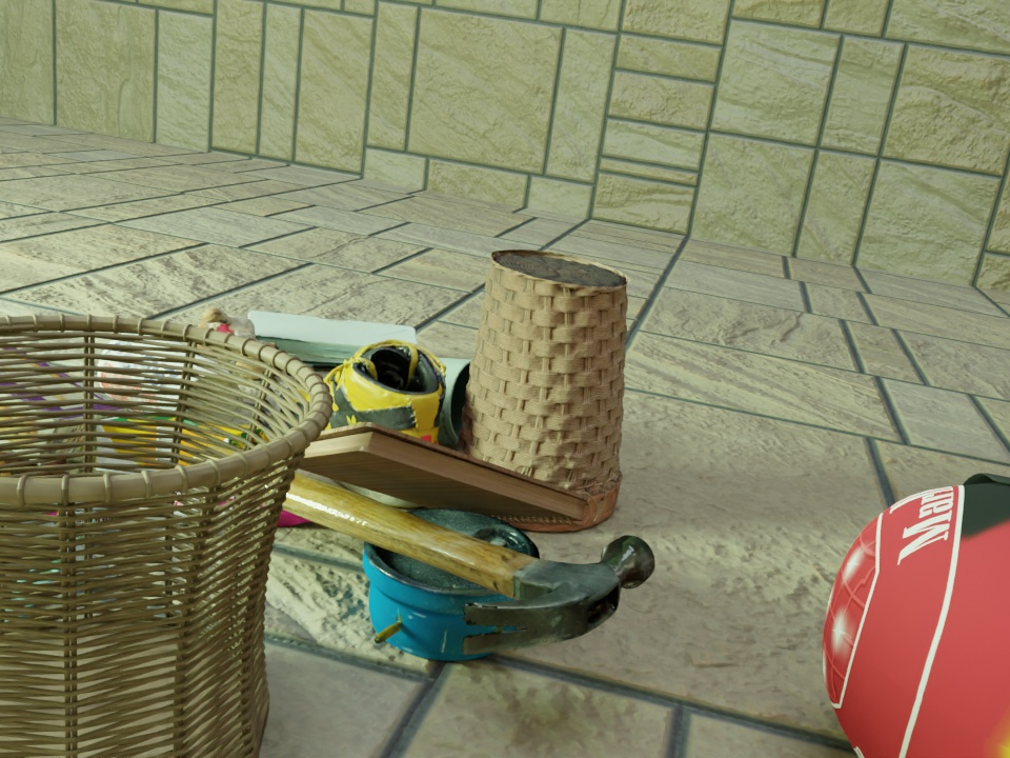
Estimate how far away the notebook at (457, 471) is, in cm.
68.7
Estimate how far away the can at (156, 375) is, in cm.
88.7
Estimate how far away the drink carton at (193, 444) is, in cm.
78.0
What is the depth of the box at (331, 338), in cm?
113.3
